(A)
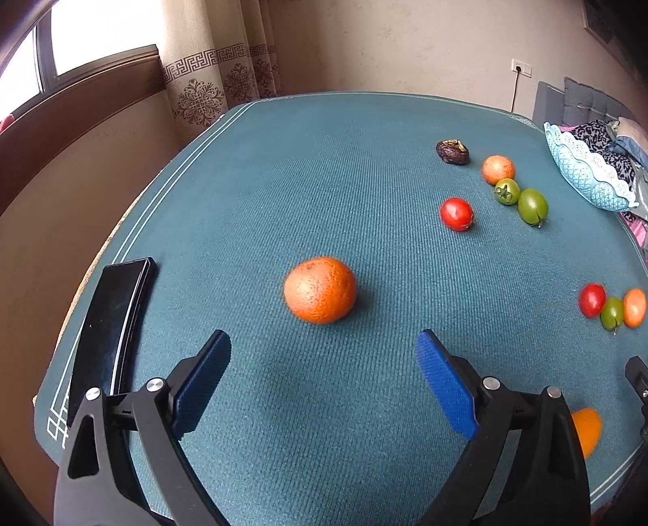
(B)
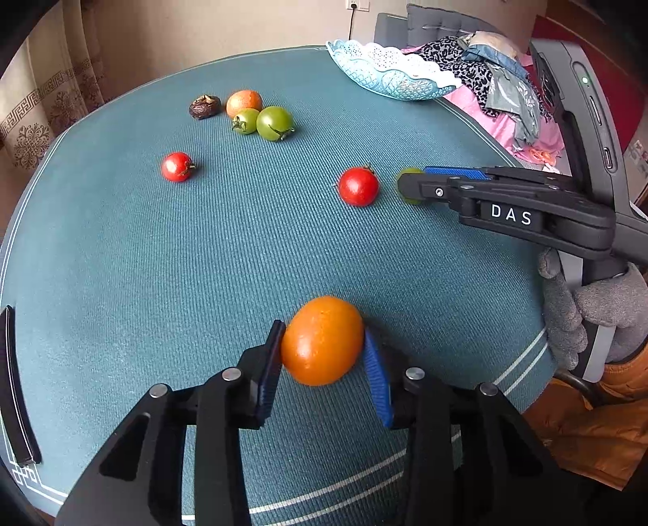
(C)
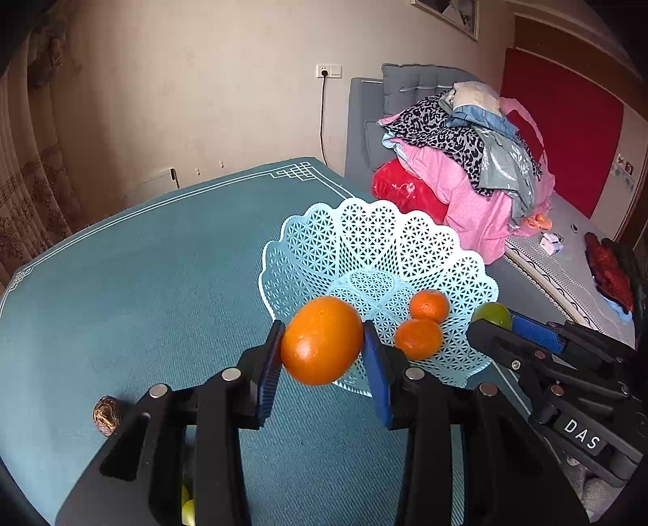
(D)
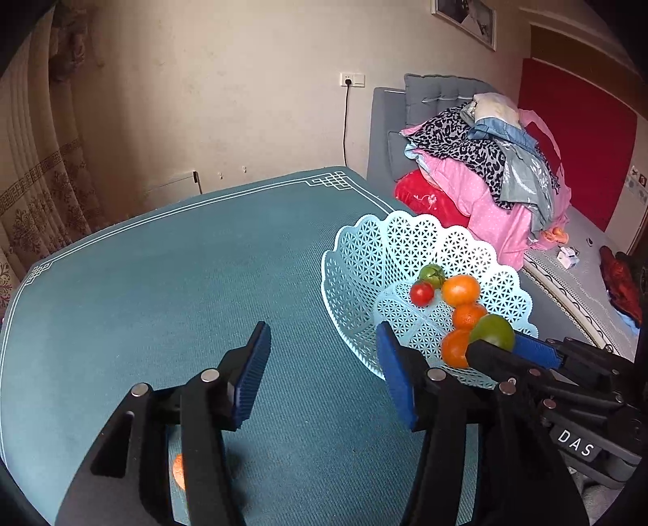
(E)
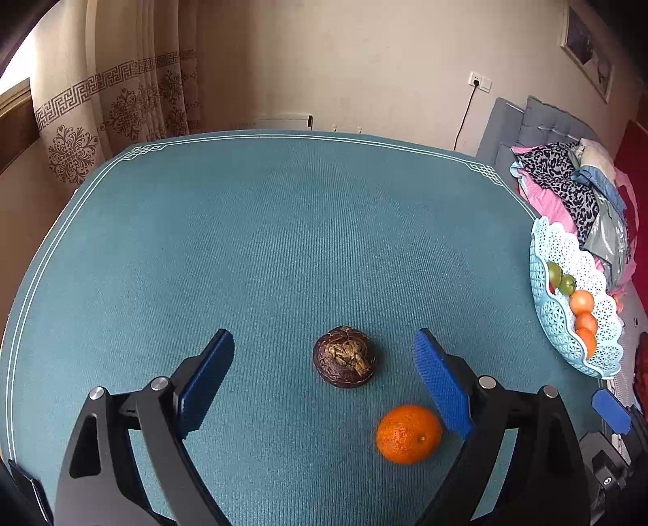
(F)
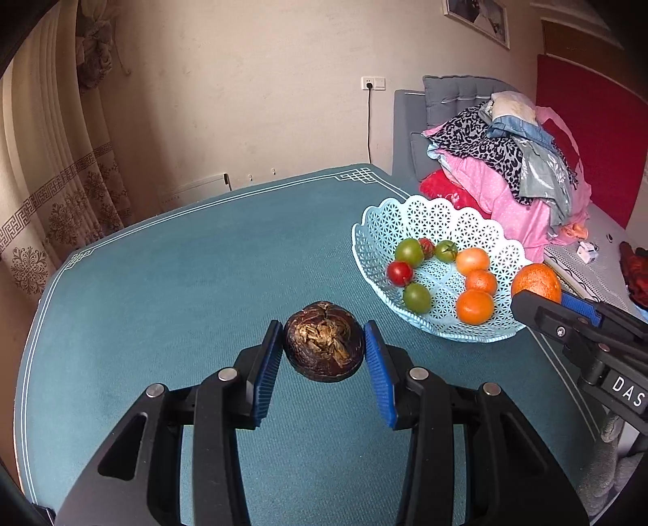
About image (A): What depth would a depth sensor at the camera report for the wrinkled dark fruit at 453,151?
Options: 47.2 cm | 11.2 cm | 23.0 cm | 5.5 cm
23.0 cm
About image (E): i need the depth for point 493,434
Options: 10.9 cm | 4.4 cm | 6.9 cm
4.4 cm
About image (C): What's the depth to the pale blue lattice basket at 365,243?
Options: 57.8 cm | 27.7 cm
27.7 cm
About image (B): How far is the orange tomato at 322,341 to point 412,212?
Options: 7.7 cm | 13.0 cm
13.0 cm
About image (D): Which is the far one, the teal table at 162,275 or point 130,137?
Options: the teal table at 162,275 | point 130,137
point 130,137
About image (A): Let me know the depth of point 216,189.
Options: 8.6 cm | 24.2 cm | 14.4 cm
24.2 cm
